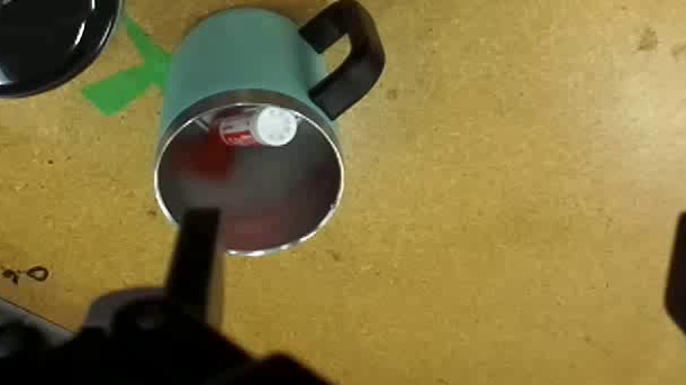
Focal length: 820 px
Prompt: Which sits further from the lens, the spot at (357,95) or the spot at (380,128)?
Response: the spot at (380,128)

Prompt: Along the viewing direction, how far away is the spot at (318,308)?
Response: about 592 mm

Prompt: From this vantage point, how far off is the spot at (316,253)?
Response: about 562 mm

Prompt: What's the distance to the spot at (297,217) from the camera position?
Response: about 408 mm

